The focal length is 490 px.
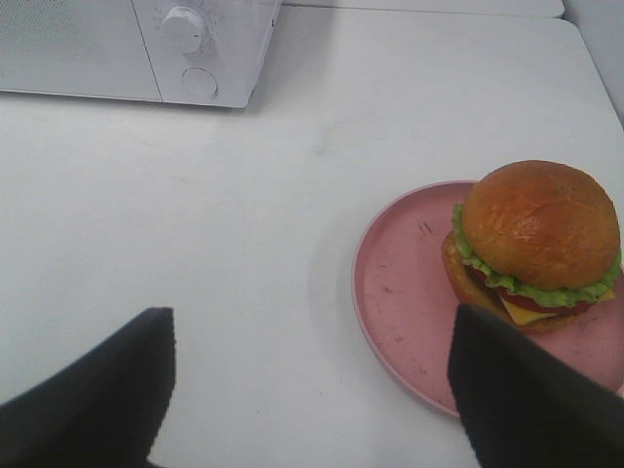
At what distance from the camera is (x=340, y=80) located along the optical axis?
0.571 metres

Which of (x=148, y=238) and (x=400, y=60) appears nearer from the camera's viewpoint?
(x=148, y=238)

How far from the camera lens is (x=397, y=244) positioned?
40.8cm

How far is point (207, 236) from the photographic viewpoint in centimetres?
42.7

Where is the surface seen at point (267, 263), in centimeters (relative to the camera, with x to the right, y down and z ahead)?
(-3.7, 4.1, 40.8)

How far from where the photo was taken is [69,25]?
45.6 cm

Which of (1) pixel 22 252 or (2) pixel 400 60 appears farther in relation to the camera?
(2) pixel 400 60

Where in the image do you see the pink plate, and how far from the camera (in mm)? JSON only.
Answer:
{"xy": [400, 293], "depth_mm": 383}

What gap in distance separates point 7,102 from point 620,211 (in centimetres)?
63.4

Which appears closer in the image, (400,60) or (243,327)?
(243,327)

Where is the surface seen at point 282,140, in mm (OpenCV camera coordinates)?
(-31, -77, 505)

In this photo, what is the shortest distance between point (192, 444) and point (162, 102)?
14.26 inches

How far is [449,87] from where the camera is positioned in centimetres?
56.4

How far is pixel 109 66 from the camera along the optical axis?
487 mm

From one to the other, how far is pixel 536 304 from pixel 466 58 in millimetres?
383

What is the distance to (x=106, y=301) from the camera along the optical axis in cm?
38.5

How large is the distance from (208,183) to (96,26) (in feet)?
0.574

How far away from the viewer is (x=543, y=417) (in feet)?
0.261
